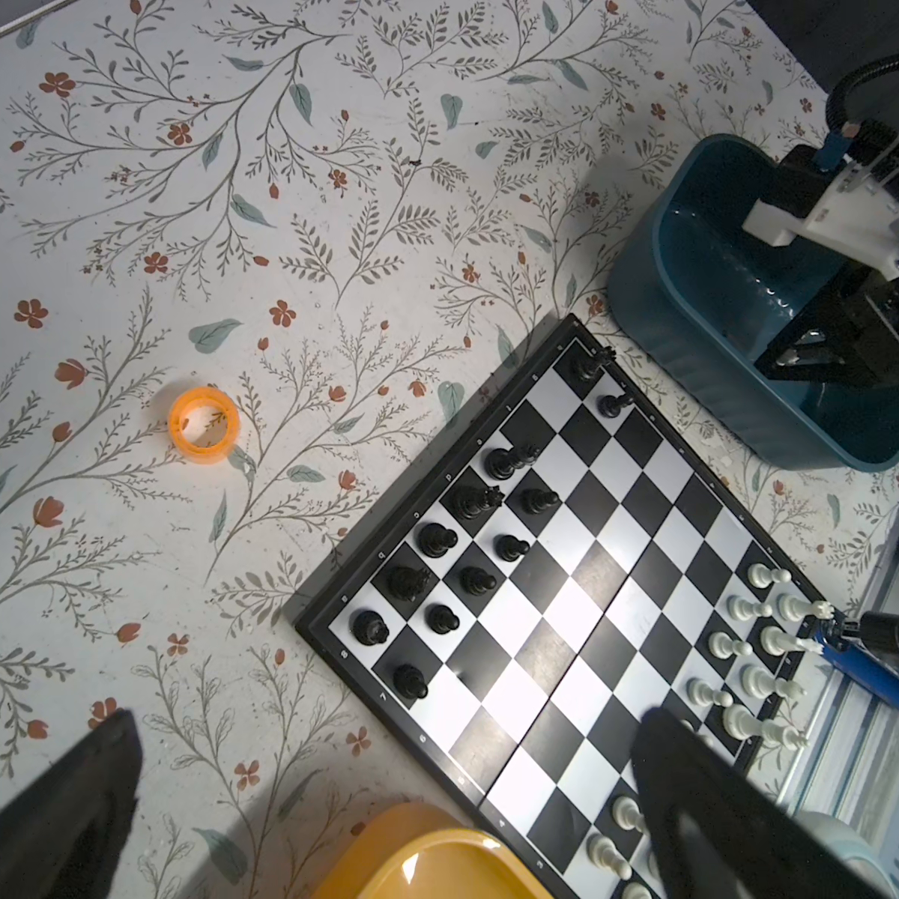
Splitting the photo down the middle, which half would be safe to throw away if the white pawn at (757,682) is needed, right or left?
left
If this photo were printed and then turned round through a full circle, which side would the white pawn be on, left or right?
right
